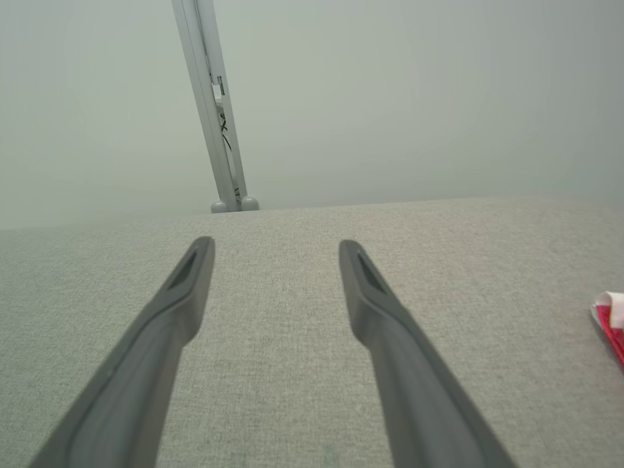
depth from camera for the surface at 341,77 approx. 587 mm
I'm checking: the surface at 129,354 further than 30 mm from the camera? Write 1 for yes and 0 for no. 1
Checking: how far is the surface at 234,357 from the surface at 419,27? approx. 590 mm
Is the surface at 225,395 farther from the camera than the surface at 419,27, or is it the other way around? the surface at 419,27
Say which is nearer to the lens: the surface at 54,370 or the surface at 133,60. the surface at 54,370
